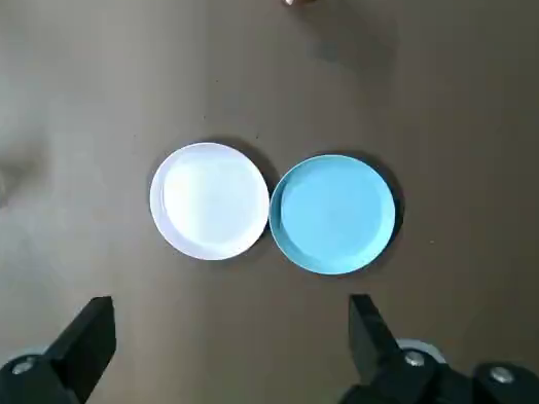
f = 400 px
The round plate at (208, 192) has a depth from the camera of 615 millimetres.
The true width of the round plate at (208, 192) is 182 millimetres.
